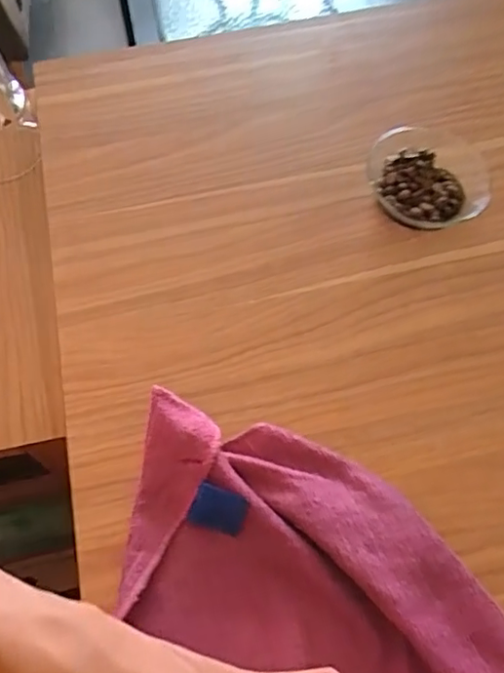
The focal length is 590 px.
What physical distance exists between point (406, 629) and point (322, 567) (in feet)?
0.184

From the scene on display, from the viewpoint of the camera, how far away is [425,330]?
45.4 cm

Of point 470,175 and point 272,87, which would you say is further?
point 272,87

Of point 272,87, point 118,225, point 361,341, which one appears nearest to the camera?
point 361,341

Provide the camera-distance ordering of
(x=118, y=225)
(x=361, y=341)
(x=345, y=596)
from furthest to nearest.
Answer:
(x=118, y=225)
(x=361, y=341)
(x=345, y=596)

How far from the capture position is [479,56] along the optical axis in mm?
595

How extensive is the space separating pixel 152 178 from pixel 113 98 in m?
0.121

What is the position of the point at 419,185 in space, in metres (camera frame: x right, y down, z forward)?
(0.141, -0.127, 0.504)

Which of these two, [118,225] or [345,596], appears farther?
[118,225]

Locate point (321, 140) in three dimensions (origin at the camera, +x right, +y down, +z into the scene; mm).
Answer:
(63, -181, 547)

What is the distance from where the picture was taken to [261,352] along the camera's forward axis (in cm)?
44.7

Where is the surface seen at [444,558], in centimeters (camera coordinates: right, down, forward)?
(11.5, 13.3, 36.2)

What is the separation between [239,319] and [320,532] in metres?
0.172

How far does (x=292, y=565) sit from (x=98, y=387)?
185 mm

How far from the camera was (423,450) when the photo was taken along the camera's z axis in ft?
1.346

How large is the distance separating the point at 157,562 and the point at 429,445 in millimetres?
197

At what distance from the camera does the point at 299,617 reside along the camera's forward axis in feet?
1.163

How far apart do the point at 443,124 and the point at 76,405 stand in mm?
411

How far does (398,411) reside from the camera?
423 millimetres

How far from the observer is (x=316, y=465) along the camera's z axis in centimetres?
39.7

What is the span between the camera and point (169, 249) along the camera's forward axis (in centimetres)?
49.1

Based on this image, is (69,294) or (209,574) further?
(69,294)

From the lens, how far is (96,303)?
1.540 feet
